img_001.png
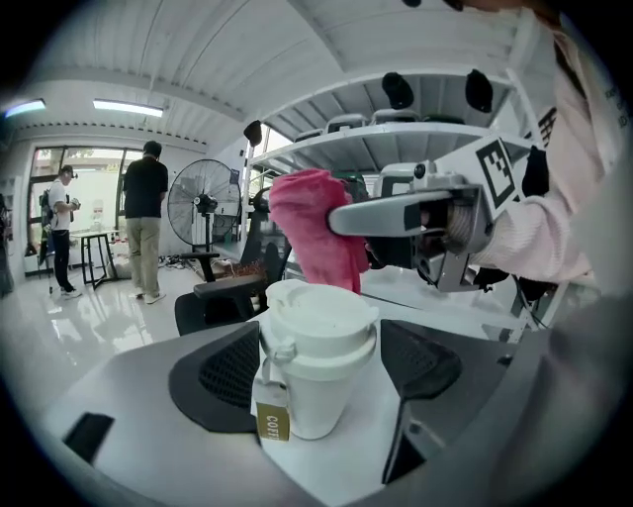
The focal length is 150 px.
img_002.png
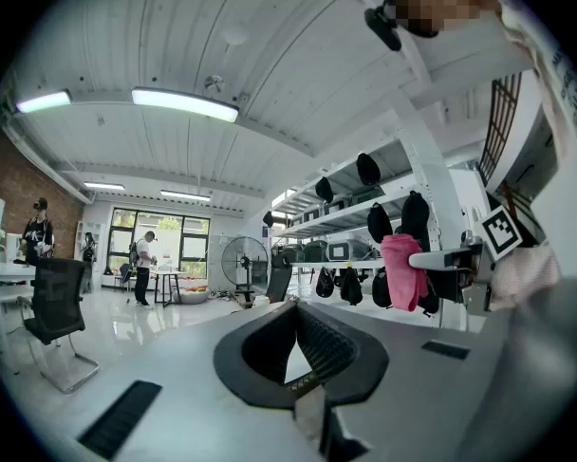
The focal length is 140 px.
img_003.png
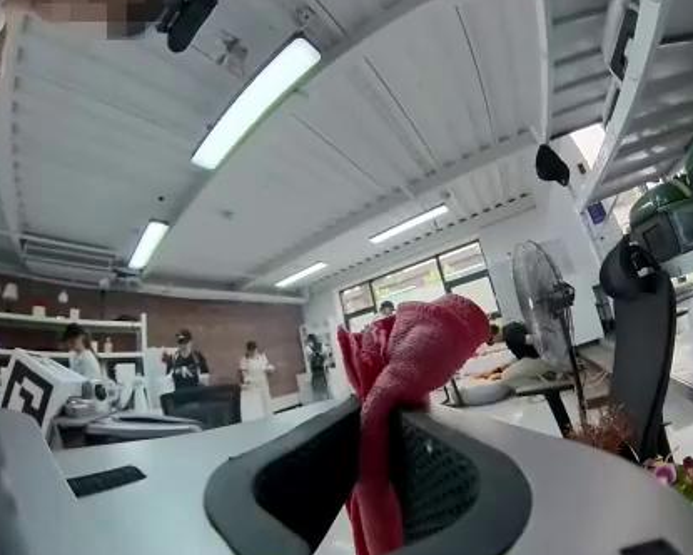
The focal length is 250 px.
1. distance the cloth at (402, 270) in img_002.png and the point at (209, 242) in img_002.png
The straight-line distance between the cloth at (402, 270) in img_002.png and the point at (209, 242) in img_002.png is 493 centimeters.
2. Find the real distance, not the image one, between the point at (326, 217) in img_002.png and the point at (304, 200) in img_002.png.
Measured point to point, the point at (326, 217) in img_002.png and the point at (304, 200) in img_002.png are 72 centimeters apart.
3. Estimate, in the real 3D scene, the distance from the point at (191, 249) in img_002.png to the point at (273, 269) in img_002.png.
As the crow flies, the point at (191, 249) in img_002.png to the point at (273, 269) in img_002.png is 405 centimeters.
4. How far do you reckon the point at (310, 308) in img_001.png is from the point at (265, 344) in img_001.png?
The direct distance between the point at (310, 308) in img_001.png and the point at (265, 344) in img_001.png works out to 4 centimeters.
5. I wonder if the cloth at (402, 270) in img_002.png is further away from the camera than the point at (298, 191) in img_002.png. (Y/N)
N
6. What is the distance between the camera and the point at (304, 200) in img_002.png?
The estimated depth of the point at (304, 200) in img_002.png from the camera is 192 centimeters.
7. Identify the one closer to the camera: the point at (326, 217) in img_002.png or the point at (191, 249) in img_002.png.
Of the point at (326, 217) in img_002.png and the point at (191, 249) in img_002.png, the shallower in depth is the point at (326, 217) in img_002.png.
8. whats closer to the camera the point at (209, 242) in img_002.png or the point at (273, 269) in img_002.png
Of the point at (209, 242) in img_002.png and the point at (273, 269) in img_002.png, nearest the camera position is the point at (273, 269) in img_002.png.
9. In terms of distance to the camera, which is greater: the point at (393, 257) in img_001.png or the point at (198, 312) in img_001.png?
Seen from the camera, of the point at (393, 257) in img_001.png and the point at (198, 312) in img_001.png the further one is the point at (198, 312) in img_001.png.
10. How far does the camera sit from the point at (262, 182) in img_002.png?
The z-distance from the camera to the point at (262, 182) in img_002.png is 341 centimeters.
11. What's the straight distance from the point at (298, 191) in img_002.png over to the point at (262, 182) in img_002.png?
The real-world distance between the point at (298, 191) in img_002.png and the point at (262, 182) in img_002.png is approximately 201 centimeters.
